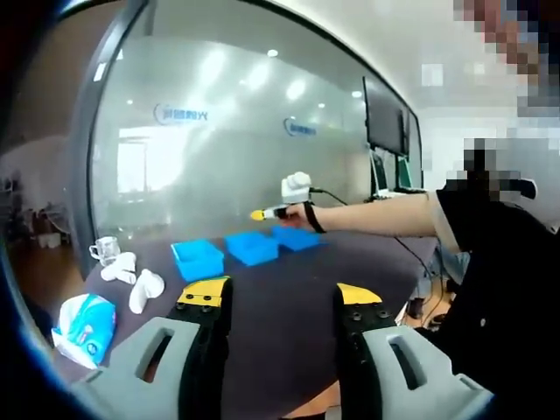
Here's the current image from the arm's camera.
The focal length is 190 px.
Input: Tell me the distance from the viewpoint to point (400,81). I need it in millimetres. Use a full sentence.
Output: From where the picture was taken, point (400,81) is about 1645 mm away.
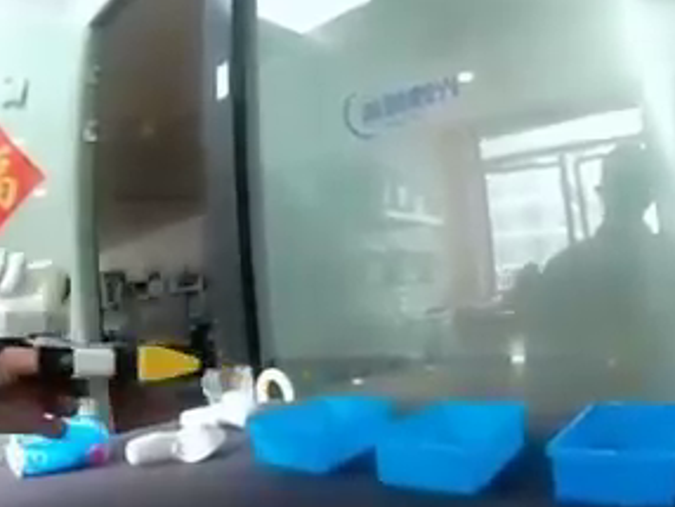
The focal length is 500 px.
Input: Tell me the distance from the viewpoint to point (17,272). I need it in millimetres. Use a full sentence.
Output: From where the picture was taken, point (17,272) is about 343 mm away.
